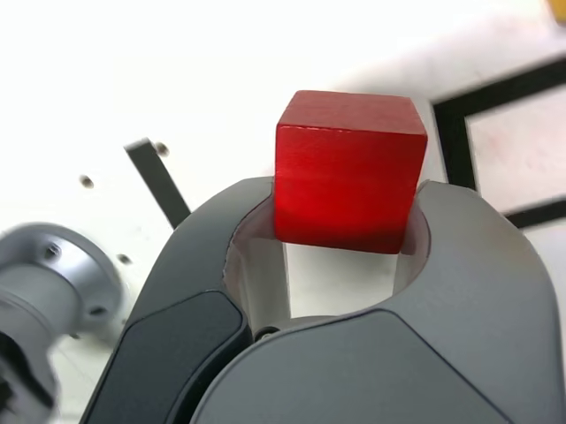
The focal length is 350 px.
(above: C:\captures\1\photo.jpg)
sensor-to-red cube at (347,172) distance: 95 millimetres.
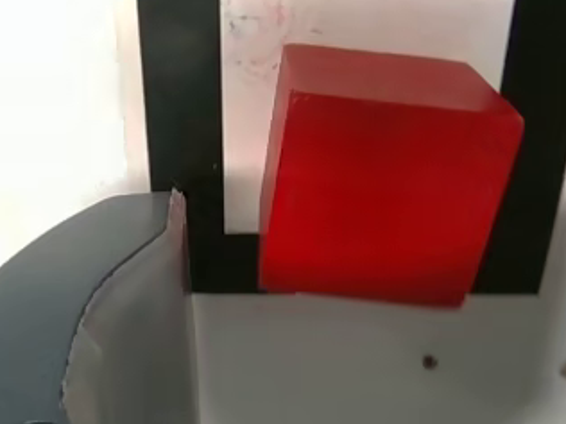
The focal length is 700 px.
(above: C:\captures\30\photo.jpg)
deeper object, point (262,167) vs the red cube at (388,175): Point (262,167).
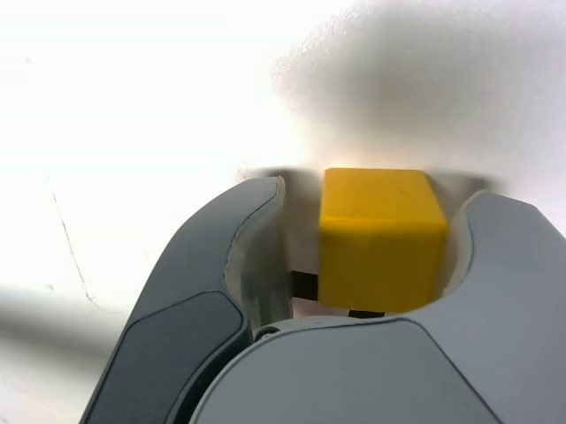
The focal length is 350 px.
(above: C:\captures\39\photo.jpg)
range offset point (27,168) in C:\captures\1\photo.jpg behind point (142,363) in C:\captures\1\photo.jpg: 180 millimetres.
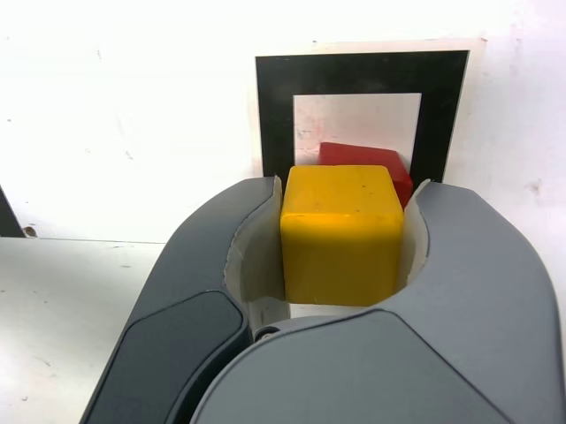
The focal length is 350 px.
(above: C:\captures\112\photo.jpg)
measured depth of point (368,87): 166 millimetres.
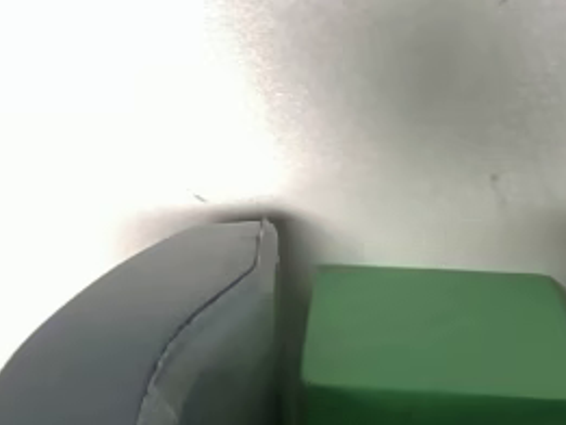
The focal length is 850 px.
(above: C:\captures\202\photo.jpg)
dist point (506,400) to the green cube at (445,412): 8 millimetres.
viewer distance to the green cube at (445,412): 108 millimetres.
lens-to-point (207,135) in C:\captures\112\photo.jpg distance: 186 millimetres.
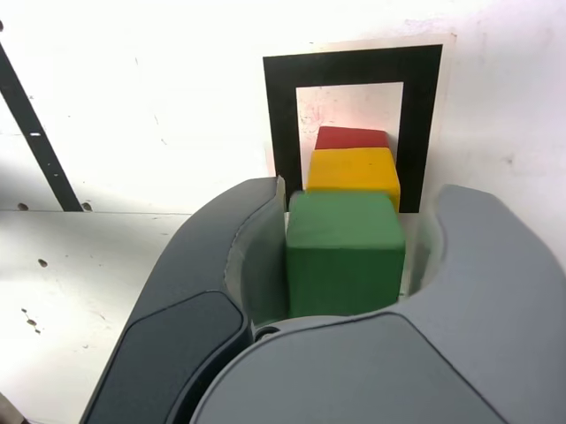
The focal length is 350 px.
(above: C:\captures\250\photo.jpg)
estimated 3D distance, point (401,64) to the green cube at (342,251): 131 millimetres.
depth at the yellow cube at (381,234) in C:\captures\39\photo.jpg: 104 millimetres.
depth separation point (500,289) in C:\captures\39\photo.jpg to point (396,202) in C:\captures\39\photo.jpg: 46 millimetres.
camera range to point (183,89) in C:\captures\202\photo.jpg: 138 millimetres.
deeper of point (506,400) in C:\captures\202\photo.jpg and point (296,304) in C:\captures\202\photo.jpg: Point (296,304) in C:\captures\202\photo.jpg.
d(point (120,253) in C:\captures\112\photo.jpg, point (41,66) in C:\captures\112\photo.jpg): 120 millimetres.
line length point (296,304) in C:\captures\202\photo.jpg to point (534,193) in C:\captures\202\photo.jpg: 44 millimetres.
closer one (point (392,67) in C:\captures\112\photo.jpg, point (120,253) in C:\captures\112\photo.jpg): Point (392,67) in C:\captures\112\photo.jpg.
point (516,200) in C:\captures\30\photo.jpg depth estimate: 177 millimetres.
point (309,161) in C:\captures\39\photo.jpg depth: 144 millimetres.
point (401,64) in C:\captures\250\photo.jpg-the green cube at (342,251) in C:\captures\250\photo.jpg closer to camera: The green cube at (342,251) in C:\captures\250\photo.jpg.
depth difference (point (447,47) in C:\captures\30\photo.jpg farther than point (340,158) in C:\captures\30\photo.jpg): 31 millimetres.
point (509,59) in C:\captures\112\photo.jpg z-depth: 154 millimetres.
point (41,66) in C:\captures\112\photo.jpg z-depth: 177 millimetres.
